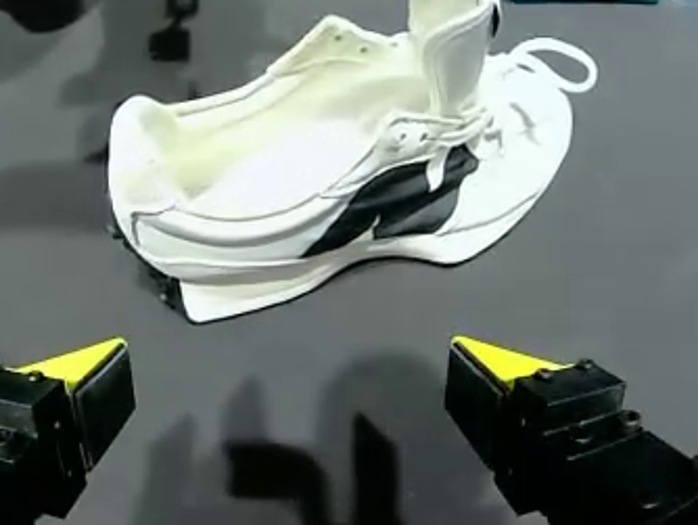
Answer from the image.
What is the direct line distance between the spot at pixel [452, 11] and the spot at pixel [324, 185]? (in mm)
98 millimetres
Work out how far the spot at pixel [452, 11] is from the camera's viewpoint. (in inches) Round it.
7 inches
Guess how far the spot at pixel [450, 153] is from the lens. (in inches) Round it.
8 inches
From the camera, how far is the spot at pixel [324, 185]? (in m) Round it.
0.17 metres
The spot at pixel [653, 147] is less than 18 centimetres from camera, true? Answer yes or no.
No
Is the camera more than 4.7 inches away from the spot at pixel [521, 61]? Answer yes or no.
Yes
